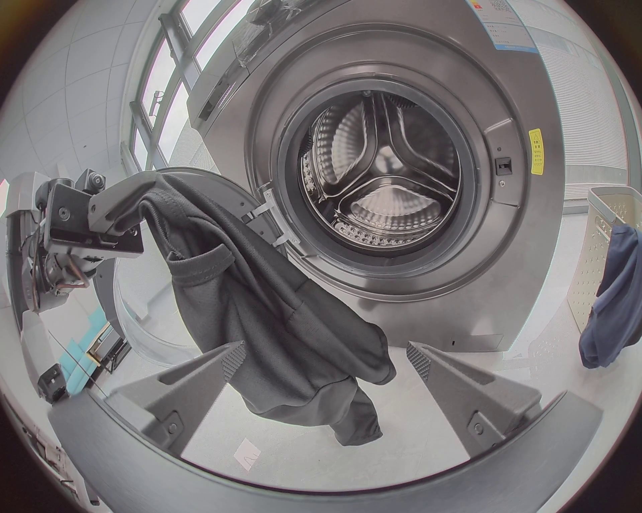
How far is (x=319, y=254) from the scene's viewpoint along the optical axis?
1.234ft

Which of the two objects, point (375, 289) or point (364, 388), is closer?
point (375, 289)

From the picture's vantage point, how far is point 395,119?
13.95 inches

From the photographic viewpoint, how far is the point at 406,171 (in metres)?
0.427

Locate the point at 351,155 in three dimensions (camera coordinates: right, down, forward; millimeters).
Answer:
(90, -306, 476)

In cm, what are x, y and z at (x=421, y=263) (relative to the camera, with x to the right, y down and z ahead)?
(16.8, 1.2, 26.7)

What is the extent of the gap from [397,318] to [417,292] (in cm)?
10.0

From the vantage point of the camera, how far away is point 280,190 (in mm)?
309

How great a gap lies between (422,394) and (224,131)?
0.747 meters

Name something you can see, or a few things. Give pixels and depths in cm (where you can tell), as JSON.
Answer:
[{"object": "steel drum", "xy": [381, 174], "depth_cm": 46.7}, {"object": "garment", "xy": [288, 328]}, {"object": "basket", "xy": [603, 248]}]

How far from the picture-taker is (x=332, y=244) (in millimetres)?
377

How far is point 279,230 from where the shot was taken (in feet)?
1.237

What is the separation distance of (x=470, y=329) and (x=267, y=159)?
54.2 centimetres

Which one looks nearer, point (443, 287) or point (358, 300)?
point (443, 287)

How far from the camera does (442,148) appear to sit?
1.142 ft

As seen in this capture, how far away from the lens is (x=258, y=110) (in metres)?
0.222

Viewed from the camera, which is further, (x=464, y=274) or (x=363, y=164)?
(x=363, y=164)

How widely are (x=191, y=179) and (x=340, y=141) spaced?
1.375 feet
